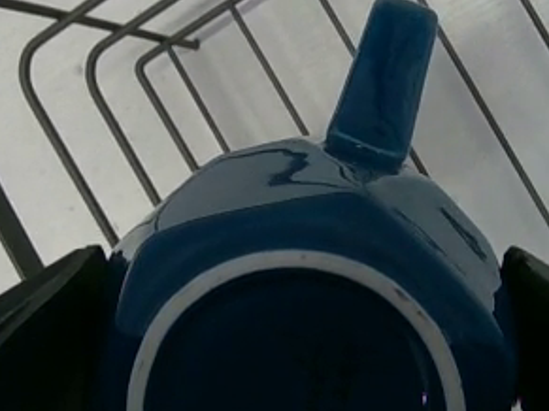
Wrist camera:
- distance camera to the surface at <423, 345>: 10.2 cm
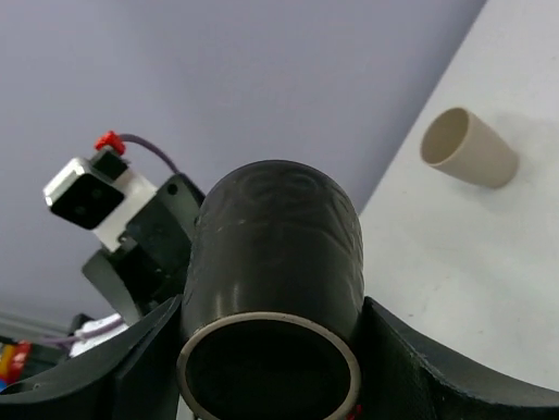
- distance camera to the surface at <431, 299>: 58.0 cm
